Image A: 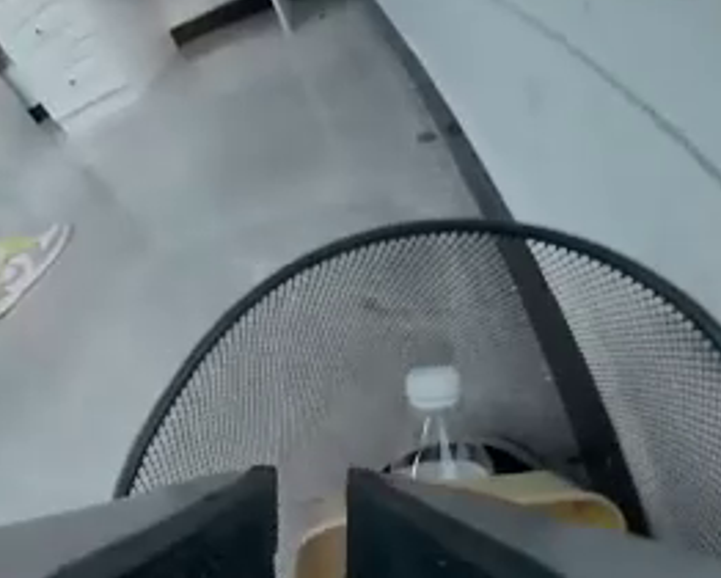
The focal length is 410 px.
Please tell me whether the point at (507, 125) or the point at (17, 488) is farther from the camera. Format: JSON {"answer": "point at (17, 488)"}
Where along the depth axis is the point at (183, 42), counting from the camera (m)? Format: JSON {"answer_m": 1.66}
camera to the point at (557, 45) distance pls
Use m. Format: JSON {"answer_m": 0.20}
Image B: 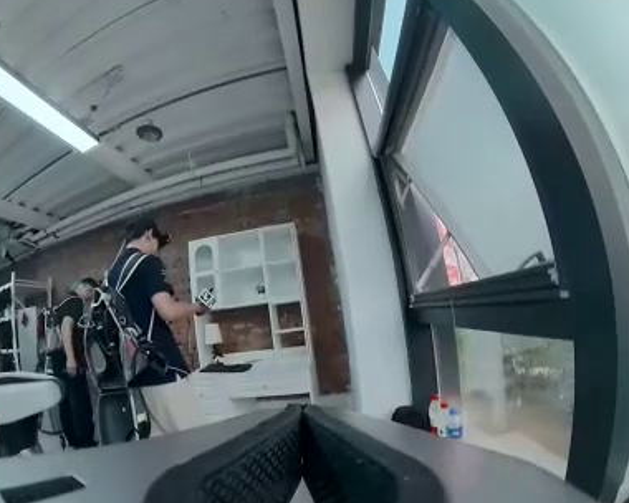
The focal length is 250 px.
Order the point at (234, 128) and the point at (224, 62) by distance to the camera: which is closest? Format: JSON {"answer": "point at (224, 62)"}
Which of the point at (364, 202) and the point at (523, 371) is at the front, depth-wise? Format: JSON {"answer": "point at (523, 371)"}
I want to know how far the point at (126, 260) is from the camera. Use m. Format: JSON {"answer_m": 1.04}
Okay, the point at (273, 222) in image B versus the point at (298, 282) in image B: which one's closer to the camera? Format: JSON {"answer": "point at (298, 282) in image B"}
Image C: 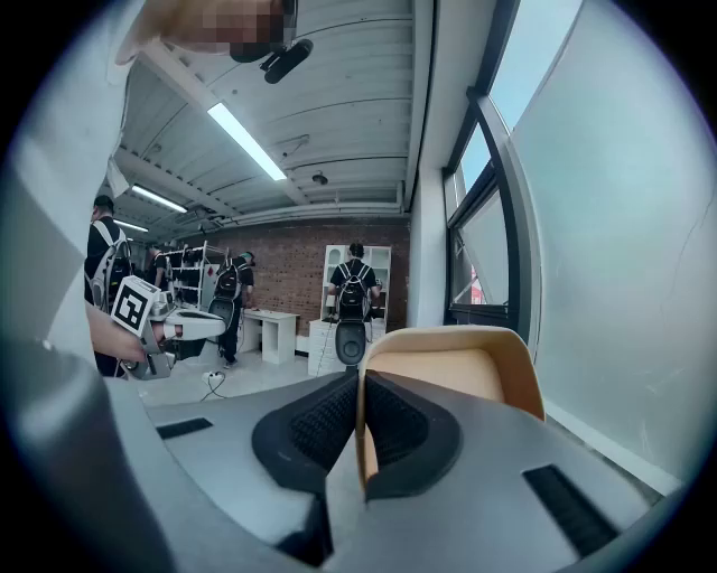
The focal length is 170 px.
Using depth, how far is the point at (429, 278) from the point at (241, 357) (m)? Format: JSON {"answer_m": 2.84}
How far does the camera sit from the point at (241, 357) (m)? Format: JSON {"answer_m": 2.17}
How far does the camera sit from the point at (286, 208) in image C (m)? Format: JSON {"answer_m": 2.63}
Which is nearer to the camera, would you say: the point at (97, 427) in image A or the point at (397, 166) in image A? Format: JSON {"answer": "point at (97, 427) in image A"}
